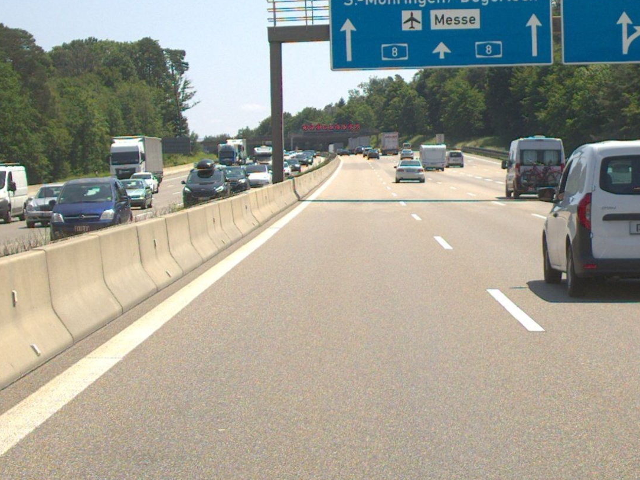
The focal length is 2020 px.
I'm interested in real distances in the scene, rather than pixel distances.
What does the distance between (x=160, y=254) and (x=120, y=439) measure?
13118 millimetres

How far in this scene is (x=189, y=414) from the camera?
484 inches

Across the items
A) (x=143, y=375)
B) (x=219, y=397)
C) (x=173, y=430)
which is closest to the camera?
(x=173, y=430)

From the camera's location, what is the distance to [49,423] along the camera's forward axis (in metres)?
11.8

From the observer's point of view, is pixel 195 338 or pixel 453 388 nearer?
pixel 453 388

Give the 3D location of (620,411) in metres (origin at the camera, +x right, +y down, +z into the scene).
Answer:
(1.85, 1.05, 12.44)

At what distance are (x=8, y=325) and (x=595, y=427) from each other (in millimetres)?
4553

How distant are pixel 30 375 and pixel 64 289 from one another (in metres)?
2.91

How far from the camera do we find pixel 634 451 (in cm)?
1078

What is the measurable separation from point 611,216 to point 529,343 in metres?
4.68

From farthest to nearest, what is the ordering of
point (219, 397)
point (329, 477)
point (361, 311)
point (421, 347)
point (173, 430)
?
point (361, 311)
point (421, 347)
point (219, 397)
point (173, 430)
point (329, 477)

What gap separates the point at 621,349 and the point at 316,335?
2743 millimetres

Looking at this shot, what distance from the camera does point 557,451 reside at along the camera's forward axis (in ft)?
35.1

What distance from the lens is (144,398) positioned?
13073 millimetres

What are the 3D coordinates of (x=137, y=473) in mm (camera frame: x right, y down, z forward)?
(-903, 1146, 10083)

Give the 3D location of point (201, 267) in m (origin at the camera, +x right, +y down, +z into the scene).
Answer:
(-1.61, 0.37, 27.50)

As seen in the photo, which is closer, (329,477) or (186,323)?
(329,477)

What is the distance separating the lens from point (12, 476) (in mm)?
9847

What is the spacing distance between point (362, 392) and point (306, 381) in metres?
0.72

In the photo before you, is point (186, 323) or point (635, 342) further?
point (186, 323)

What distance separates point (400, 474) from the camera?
9.99 metres

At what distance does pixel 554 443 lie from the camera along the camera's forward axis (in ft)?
36.2

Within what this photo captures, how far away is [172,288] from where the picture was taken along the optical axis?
2360 centimetres
